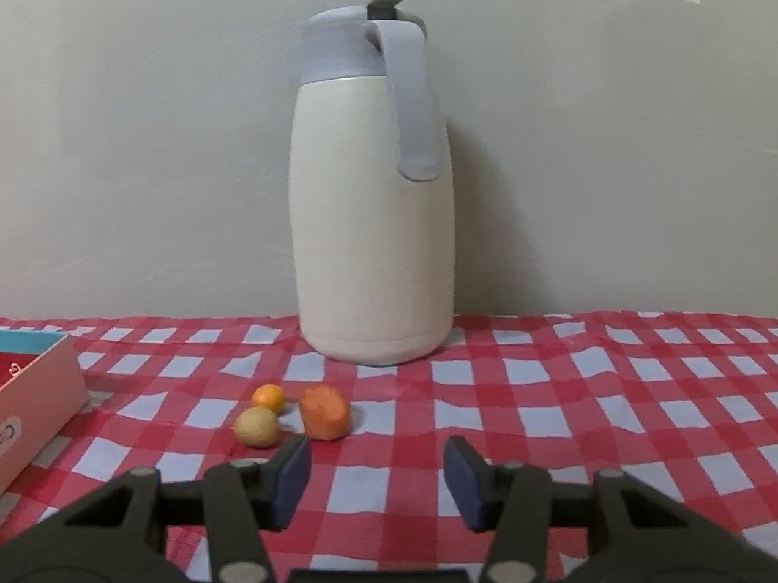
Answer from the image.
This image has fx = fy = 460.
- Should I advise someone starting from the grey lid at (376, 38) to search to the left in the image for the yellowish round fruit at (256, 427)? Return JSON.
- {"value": "yes"}
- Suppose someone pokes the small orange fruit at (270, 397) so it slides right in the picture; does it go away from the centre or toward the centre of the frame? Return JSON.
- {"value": "toward the centre"}
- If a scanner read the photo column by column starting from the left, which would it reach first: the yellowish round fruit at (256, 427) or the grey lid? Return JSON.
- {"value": "the yellowish round fruit"}
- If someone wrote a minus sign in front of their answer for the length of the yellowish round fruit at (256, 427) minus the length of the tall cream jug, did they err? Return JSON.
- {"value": "no"}
